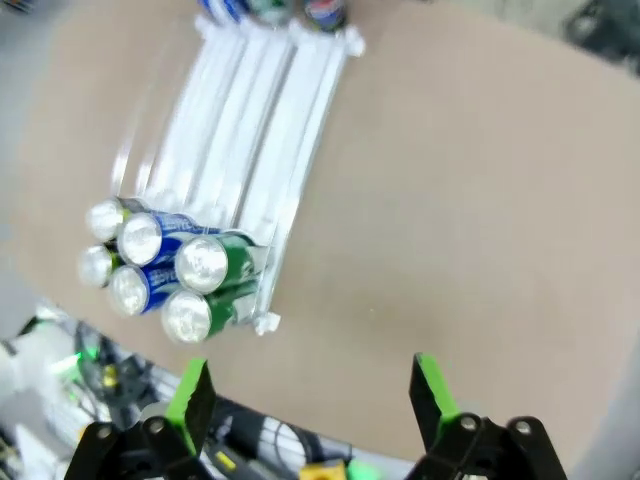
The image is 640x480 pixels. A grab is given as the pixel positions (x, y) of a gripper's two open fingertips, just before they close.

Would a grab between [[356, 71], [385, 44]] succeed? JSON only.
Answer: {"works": false, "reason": "misses"}

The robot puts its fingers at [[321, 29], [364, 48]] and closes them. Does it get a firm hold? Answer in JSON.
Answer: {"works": false, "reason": "blocked"}

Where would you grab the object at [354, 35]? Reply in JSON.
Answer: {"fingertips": [[337, 58], [367, 26]]}

